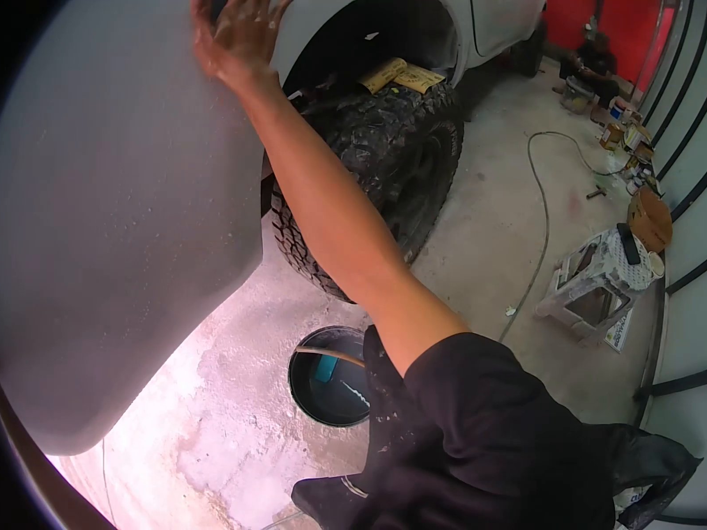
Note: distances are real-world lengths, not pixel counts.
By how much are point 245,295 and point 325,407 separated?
2.365 feet

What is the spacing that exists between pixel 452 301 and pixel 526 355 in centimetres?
42.7

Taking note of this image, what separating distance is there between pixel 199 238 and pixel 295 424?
98.5cm

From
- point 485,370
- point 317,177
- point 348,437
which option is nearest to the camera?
point 485,370

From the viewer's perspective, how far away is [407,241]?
111.3 cm

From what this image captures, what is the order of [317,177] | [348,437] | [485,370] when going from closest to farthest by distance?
[485,370], [317,177], [348,437]

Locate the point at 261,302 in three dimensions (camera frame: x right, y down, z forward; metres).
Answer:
(-0.459, 0.184, 1.300)

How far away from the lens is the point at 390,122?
0.52 m

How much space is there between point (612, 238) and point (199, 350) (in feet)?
6.33

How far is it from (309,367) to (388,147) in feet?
2.49

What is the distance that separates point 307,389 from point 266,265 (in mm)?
698

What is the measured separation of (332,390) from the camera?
923 mm

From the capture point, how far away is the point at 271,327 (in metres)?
1.24

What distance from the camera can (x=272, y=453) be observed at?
96.8 cm

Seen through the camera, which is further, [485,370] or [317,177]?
[317,177]

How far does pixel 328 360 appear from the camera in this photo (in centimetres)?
92.1

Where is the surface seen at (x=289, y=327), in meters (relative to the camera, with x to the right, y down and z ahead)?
(-0.300, 0.287, 1.217)

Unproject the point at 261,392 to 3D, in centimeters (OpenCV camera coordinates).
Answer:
(-43.4, 56.9, 109.1)

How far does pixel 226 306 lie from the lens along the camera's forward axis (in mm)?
1311

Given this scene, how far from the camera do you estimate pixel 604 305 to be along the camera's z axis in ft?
3.09

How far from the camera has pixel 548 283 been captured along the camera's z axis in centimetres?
110.3
